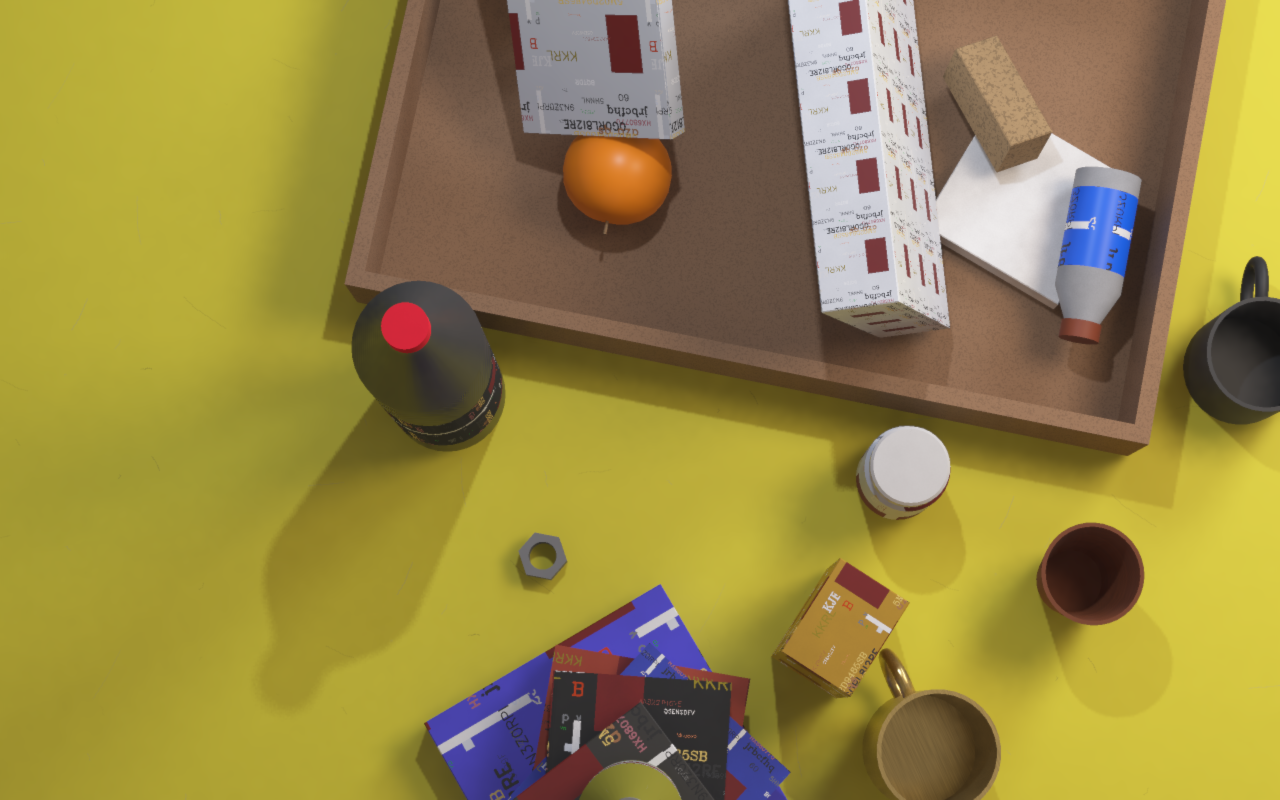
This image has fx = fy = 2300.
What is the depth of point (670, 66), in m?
1.657
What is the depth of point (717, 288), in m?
1.763
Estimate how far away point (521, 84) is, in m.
1.715
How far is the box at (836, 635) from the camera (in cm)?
161.0
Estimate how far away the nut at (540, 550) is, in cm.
177.3
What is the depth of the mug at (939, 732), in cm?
162.0
